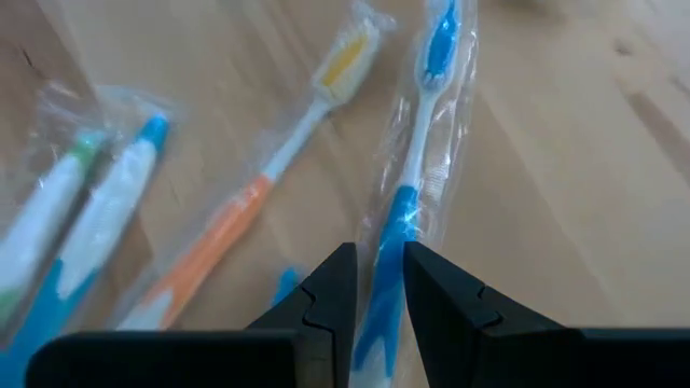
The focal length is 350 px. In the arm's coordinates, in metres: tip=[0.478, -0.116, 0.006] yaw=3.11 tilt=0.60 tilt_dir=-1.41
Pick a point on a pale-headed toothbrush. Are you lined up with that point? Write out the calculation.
Pale-headed toothbrush: pixel (104, 217)
Going straight down, the gripper lands at: (385, 253)
Offset right in the picture ≈ -0.099 m
Offset up in the picture ≈ 0.013 m
Picture right, in the arm's axes = (cos(yaw), sin(yaw)) = (cos(3.11), sin(3.11)) = (-1.000, 0.032)
Picture up, in the arm's axes = (-sin(yaw), cos(yaw)) = (-0.032, -1.000)
Move = offset right · picture right + offset up · picture up = -0.099 · (-1.000, 0.032) + 0.013 · (-0.032, -1.000) = (0.099, -0.016) m
New position = tip + move = (0.478, -0.116) + (0.099, -0.016) = (0.577, -0.132) m
Distance to move = √(0.099² + (-0.016)²) = 0.100 m
Lined up (within 0.02 m)? 0.100 ≥ 0.02, so no
